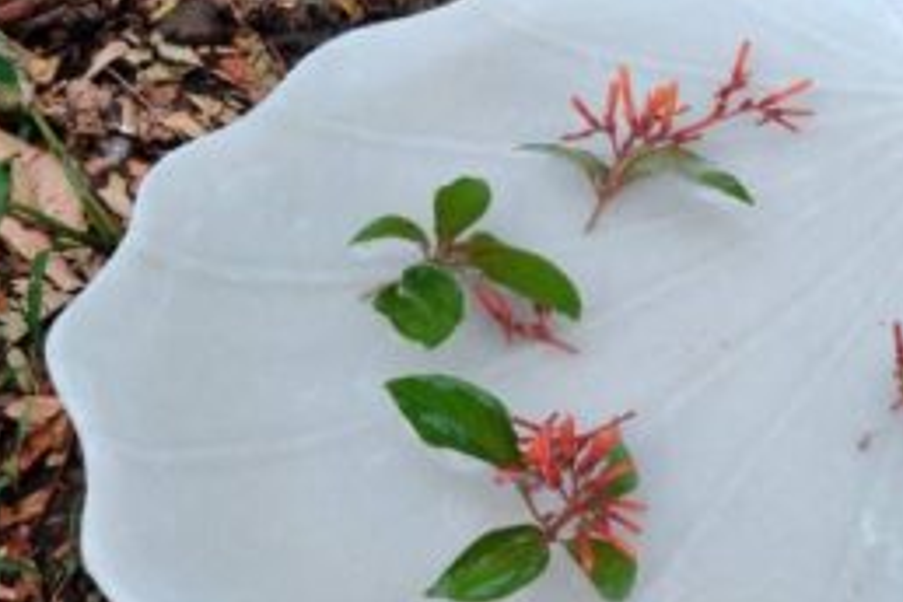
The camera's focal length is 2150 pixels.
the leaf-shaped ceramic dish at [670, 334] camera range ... 808 mm
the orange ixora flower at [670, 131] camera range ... 849 mm
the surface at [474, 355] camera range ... 798 mm
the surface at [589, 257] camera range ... 827 mm
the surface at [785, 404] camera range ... 795 mm
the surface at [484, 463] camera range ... 766 mm
